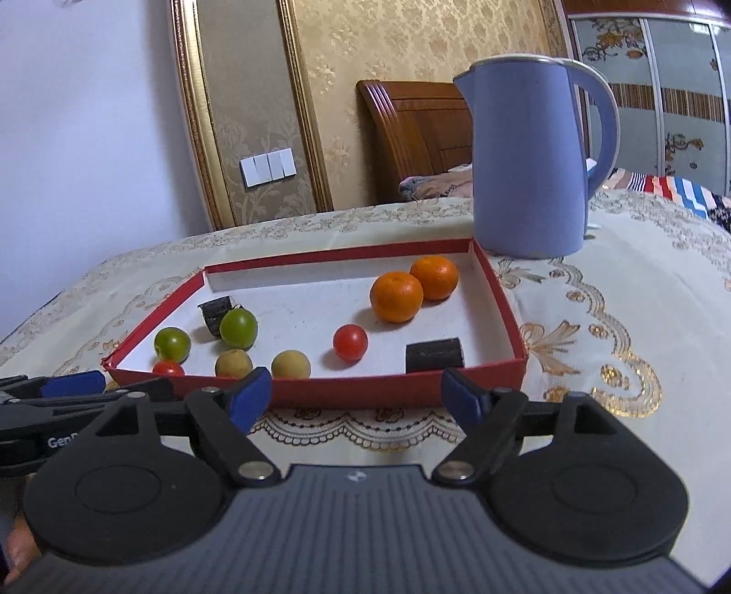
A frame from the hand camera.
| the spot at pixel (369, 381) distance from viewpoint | 7.3 inches. |
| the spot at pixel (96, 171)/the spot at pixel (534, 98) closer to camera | The spot at pixel (534, 98). |
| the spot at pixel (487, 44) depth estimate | 58.8 inches. |
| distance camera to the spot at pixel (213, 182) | 36.1 inches. |
